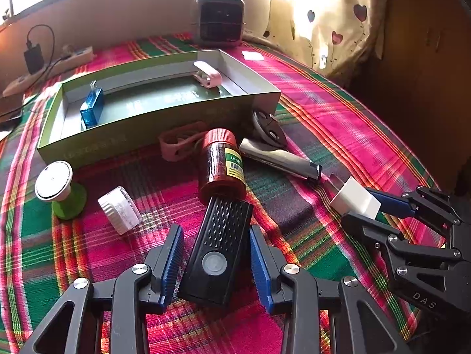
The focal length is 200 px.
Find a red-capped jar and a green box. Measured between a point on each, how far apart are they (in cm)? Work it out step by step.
Red-capped jar: pixel (221, 165), depth ≈ 12.8 cm
Green box: pixel (89, 147), depth ≈ 14.3 cm
Difference in the image plane ≈ 10.8 cm
Depth difference = 14.3 − 12.8 = 1.5 cm
Straight-line distance = √(difference in the image plane² + depth difference²) = √(10.8² + 1.5²) = 10.9 cm
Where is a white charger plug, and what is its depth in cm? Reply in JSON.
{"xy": [356, 200], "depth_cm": 13.1}
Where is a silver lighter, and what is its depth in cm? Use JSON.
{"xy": [280, 160], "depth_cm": 16.6}
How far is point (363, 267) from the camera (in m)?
0.115
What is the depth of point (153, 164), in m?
0.164
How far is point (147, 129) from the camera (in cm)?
16.0
